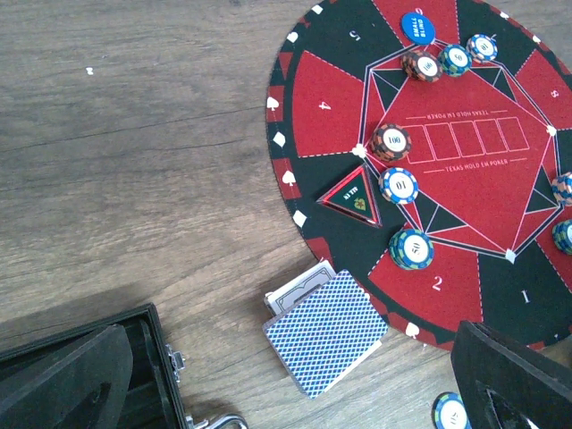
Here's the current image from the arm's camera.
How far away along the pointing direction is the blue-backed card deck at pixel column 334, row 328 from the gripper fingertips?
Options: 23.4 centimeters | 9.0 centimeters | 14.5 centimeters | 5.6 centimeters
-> 14.5 centimeters
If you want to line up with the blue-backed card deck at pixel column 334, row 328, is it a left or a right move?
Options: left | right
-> right
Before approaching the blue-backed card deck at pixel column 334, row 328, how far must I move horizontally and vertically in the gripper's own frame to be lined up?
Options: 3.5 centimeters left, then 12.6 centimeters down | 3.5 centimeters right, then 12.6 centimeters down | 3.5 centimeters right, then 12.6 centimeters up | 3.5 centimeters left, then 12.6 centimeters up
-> 3.5 centimeters right, then 12.6 centimeters down
